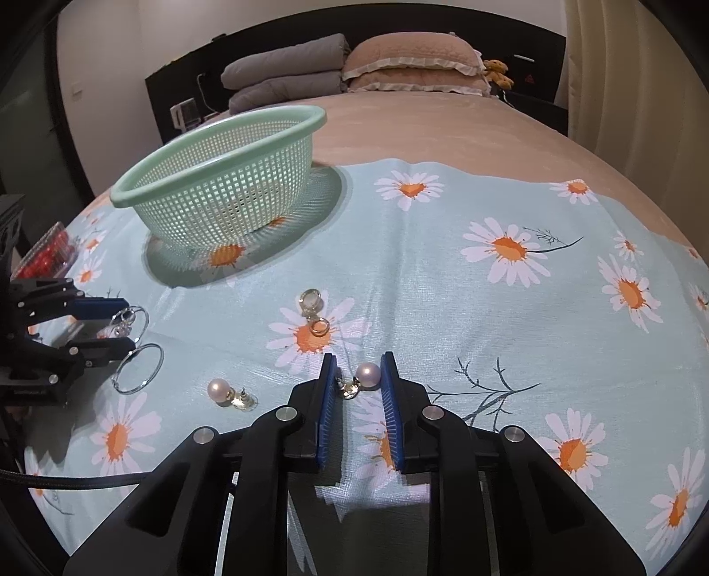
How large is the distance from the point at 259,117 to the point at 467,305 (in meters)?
0.297

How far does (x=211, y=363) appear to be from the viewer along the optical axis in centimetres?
12.9

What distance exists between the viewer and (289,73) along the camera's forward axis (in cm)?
94.9

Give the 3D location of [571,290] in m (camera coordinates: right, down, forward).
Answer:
(0.133, -0.003, 0.127)

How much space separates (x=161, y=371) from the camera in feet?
0.408

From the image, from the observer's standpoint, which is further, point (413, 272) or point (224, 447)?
point (413, 272)

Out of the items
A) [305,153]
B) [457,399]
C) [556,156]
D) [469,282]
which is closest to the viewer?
[457,399]

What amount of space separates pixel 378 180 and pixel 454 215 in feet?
0.273

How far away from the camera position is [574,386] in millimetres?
92

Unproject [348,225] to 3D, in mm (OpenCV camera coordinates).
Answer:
(-4, -50, 194)

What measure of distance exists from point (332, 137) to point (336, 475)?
0.416 metres

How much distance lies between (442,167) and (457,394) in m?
0.221

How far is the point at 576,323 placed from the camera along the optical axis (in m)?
0.114

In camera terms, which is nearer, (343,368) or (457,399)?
(457,399)

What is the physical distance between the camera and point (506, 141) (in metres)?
0.334

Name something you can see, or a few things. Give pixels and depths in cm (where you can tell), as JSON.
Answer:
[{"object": "black cable", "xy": [67, 481]}, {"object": "small gold drop earring", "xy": [313, 310], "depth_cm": 14.9}, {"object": "pearl earring", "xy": [368, 375], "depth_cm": 11.2}, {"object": "red packet", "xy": [44, 253]}]

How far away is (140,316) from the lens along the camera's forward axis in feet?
0.517

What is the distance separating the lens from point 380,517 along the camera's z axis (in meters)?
0.074
